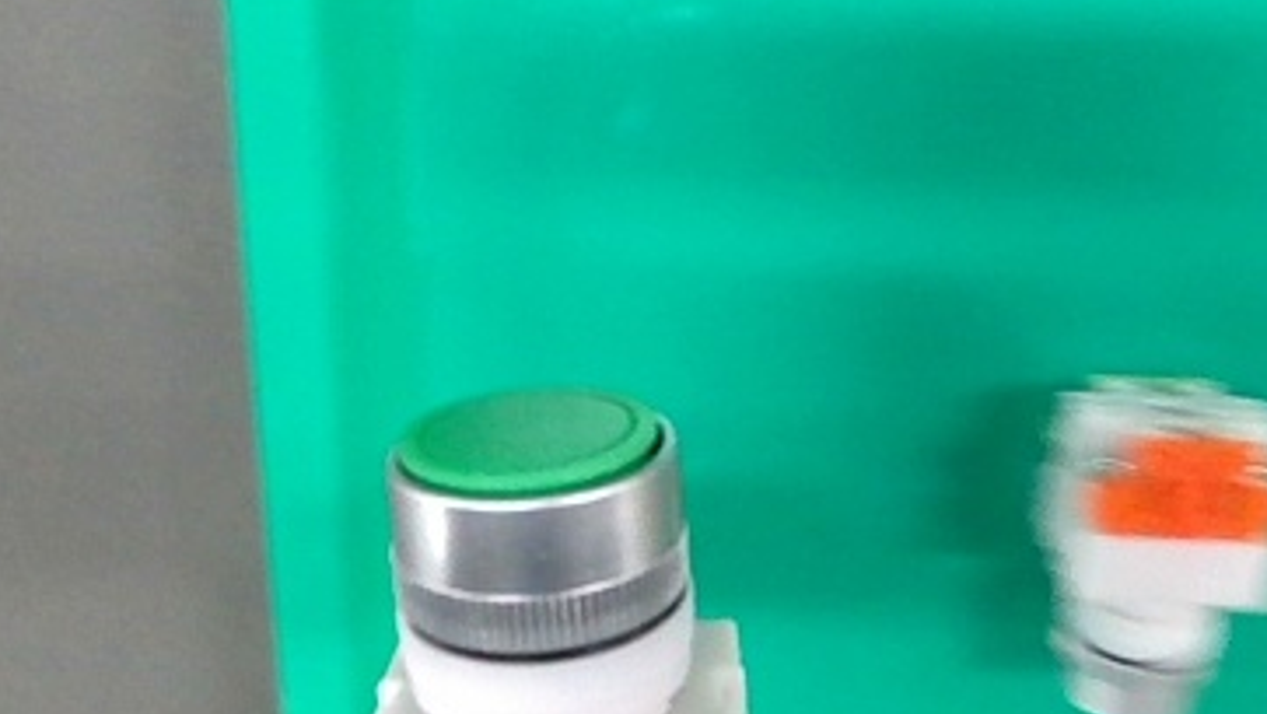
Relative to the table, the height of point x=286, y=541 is 2.8 cm.
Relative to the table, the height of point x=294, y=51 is 2.7 cm.
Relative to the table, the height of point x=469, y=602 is 14.5 cm.
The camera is 24.6 cm above the table.
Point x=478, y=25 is 0.0 cm above the table.
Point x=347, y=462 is 2.4 cm above the table.
